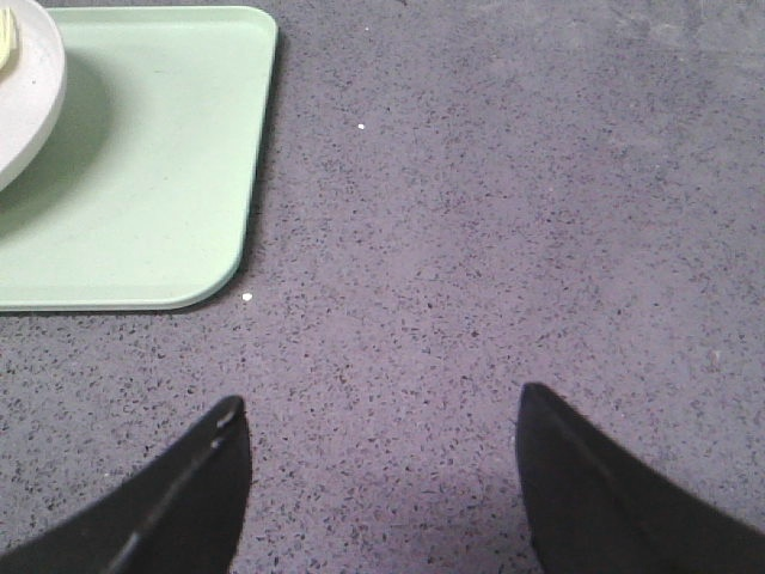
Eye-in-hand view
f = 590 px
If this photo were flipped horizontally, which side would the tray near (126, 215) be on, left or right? Right
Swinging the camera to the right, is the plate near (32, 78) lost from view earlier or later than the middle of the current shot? Earlier
